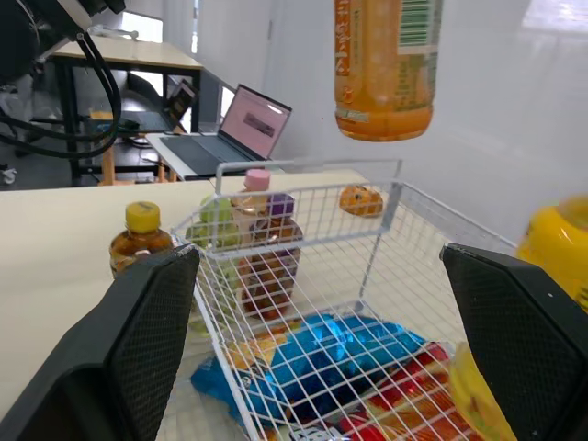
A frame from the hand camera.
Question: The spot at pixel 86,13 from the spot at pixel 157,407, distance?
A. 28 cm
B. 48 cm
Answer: A

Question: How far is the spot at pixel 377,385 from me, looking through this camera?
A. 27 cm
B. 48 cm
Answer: A

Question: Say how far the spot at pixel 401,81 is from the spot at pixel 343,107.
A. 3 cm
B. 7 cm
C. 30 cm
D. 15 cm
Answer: A

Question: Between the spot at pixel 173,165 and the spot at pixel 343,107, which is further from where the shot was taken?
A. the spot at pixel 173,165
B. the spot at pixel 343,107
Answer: A

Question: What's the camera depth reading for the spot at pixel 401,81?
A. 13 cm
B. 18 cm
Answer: B

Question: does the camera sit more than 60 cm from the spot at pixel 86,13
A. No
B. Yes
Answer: A

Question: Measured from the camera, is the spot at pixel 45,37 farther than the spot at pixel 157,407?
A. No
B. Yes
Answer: B

